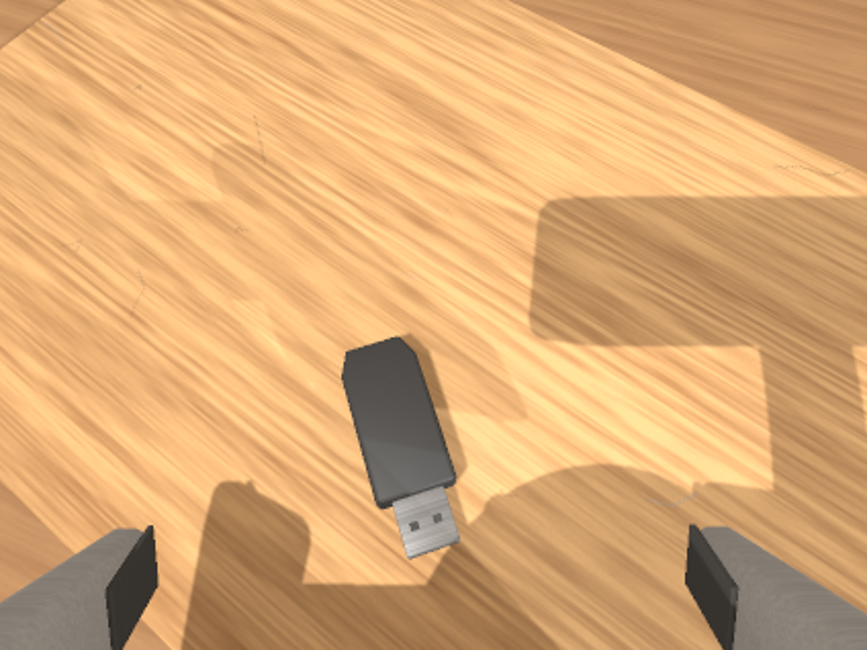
[request] How far is the plug in front of your fingers, counting only the gripper's forward direction? Report lengths in centimetres.
[reply] 3.0 cm
[request] How far is the spot at (125, 395) in front of your fingers, counting only the gripper's forward direction? Report lengths in centimetres.
[reply] 4.9 cm
[request] How far is the spot at (784, 491) in front of your fingers, counting only the gripper's forward direction? Report lengths in centimetres.
[reply] 3.1 cm
[request] Please check if the fingers are aligned to the spot at (784, 491) within 5 cm. True or false?
[reply] false
[request] Relative to the gripper, how far over to the left or right is the plug? Report lengths in centimetres.
[reply] left 0.4 cm
[request] lateral offset of the spot at (125, 395) from the end effector's fingertips. Report lengths in centimetres.
[reply] left 7.4 cm
[request] by how far is the plug above or below the gripper axis in the wrist cam image
Report lengths in centimetres.
[reply] up 0.7 cm
